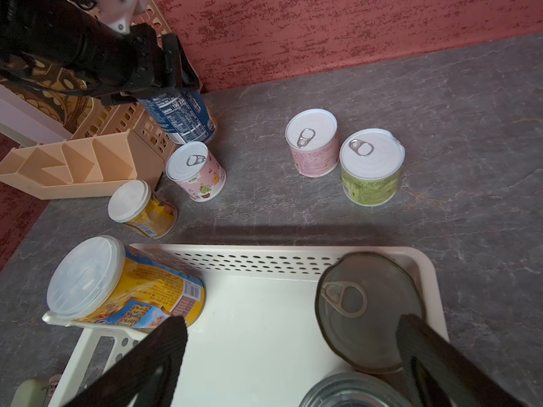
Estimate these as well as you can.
<question>Which of pixel column 397, row 91 and pixel column 330, row 250 is at the greater distance from the camera? Answer in JSON.</question>
<answer>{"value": "pixel column 397, row 91"}</answer>
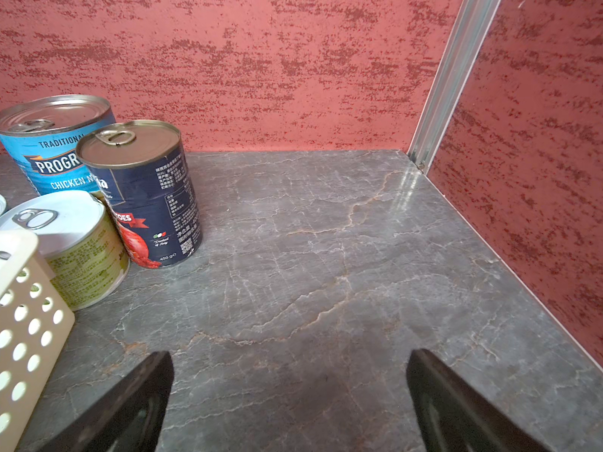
<question>Which of pixel column 536, row 193 and pixel column 95, row 360 is at the greater distance from the camera? Answer in JSON.</question>
<answer>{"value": "pixel column 536, row 193"}</answer>
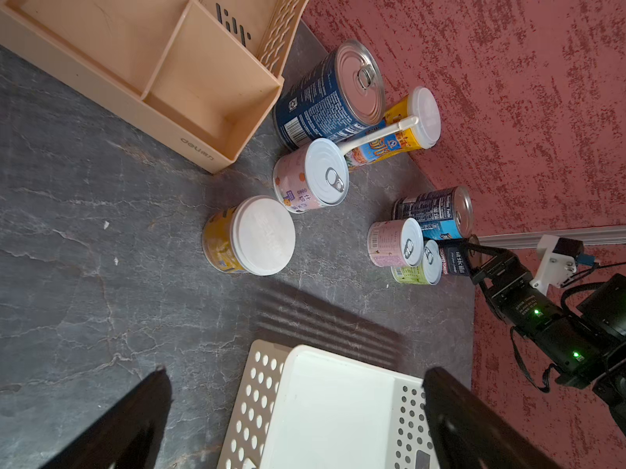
<question>Which of pixel column 229, row 118 and pixel column 556, row 185 is at the greater distance from the camera? Answer in JSON.</question>
<answer>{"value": "pixel column 556, row 185"}</answer>
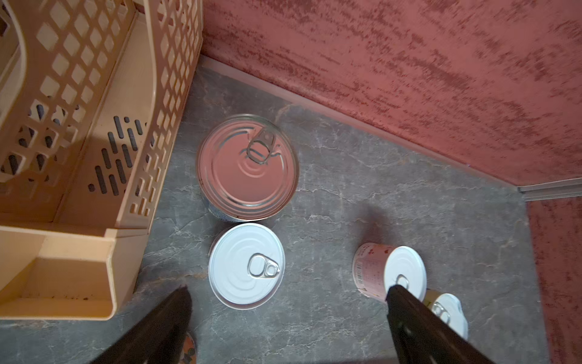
<question>Which of pixel column 320, row 72 and pixel column 75, row 84 is at the greater distance from the camera? Answer in JSON.</question>
<answer>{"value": "pixel column 320, row 72"}</answer>
